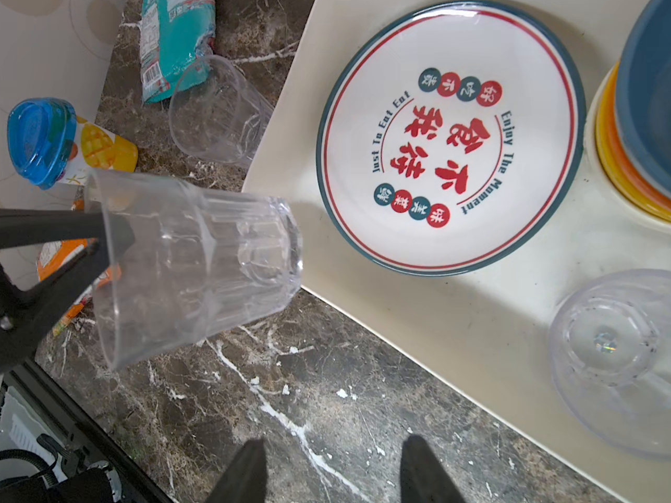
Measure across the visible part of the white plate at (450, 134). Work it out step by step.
Actual size ≈ 19.6 cm
Edge pixels: (439, 275), (459, 1)
Apparent size = √((459 − 439)² + (275 − 1)²) = 275 px
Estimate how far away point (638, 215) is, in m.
0.19
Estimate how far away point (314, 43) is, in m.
0.29
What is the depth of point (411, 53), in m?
0.29
